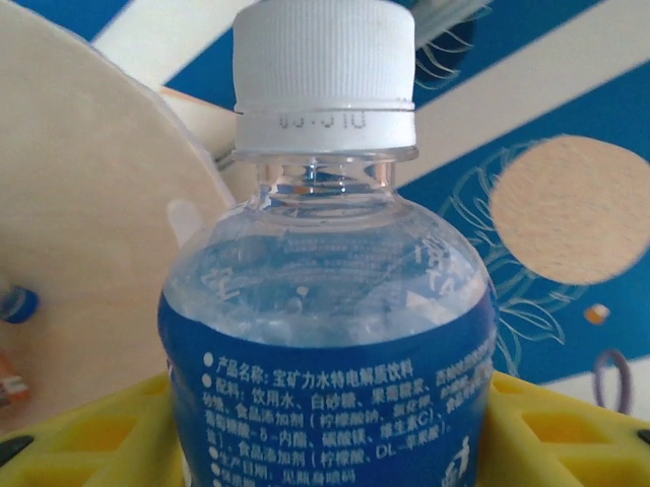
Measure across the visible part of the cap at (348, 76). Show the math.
Actual size ≈ 3.6 cm
Edge pixels: (234, 76), (413, 76)
Size in pixels = 413 - 234 = 179 px
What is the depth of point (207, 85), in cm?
63.6
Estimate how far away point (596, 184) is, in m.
0.619
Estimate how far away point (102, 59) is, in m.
0.252
